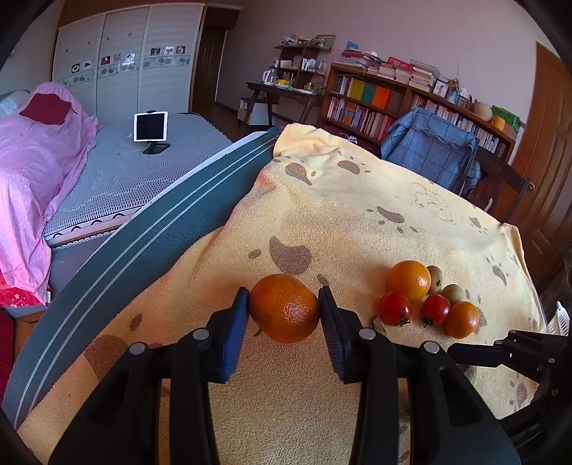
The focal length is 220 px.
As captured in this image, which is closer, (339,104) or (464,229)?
(464,229)

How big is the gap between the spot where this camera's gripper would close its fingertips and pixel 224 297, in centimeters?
4.5

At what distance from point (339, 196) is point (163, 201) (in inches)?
8.69

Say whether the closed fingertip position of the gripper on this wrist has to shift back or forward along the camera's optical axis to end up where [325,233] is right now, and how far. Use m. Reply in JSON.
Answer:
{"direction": "forward", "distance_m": 0.087}

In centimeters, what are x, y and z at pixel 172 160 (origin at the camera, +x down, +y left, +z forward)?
(-38.7, 57.5, 98.8)

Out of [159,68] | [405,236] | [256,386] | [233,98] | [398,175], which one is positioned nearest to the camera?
[256,386]

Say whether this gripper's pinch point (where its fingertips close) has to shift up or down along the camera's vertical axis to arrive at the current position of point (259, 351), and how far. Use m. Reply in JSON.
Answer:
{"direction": "down", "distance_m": 0.040}

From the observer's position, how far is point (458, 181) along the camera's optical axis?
92.4cm

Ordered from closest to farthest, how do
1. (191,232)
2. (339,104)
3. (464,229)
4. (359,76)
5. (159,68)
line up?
(191,232) → (464,229) → (359,76) → (339,104) → (159,68)

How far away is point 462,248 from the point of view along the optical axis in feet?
0.819

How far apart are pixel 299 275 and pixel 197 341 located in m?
0.118

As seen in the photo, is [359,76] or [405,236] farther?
[359,76]

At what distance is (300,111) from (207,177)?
2.559 m

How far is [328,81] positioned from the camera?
64.15 inches

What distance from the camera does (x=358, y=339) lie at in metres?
0.075

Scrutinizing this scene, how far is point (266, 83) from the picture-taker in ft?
6.544

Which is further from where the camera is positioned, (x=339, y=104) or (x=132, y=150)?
(x=339, y=104)

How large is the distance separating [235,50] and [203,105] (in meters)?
1.366

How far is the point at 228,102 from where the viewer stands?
3.817 metres

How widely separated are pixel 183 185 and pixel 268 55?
3458 millimetres

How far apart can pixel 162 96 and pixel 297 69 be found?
2024mm

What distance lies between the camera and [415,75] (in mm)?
997

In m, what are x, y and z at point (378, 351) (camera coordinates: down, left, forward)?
(0.042, -0.034, 0.067)

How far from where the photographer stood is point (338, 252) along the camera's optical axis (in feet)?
0.680

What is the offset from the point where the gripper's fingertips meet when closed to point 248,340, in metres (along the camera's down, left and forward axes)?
(0.034, 0.023, 0.001)

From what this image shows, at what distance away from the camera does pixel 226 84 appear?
3.740 meters

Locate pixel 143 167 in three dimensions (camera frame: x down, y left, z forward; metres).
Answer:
(-0.341, 0.702, 0.896)
